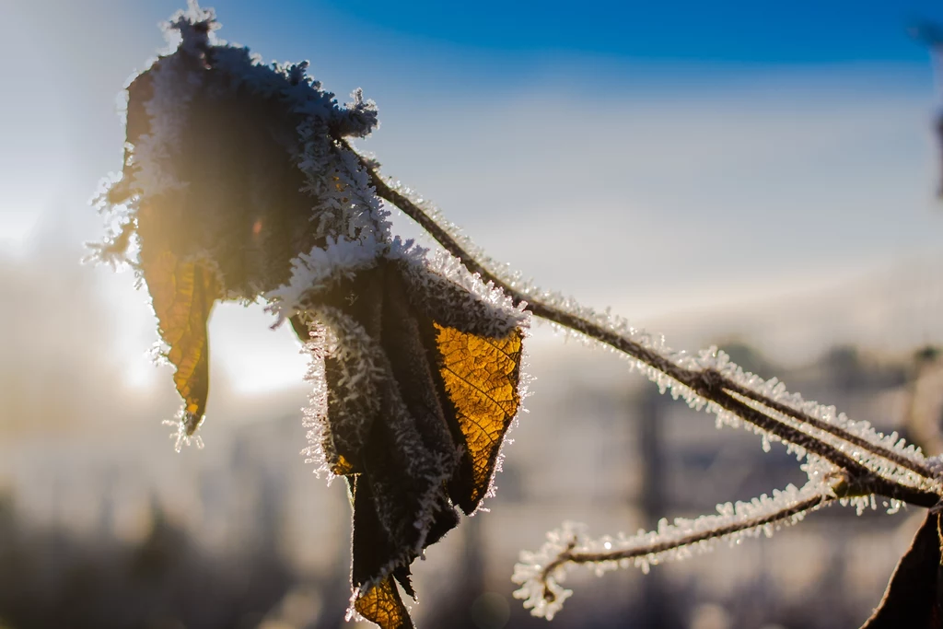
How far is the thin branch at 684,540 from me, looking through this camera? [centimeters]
12.7
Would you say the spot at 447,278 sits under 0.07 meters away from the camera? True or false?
false
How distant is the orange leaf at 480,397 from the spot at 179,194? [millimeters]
45
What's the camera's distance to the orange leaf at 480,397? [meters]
0.110
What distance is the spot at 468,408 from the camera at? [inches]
4.3
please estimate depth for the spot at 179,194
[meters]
0.101
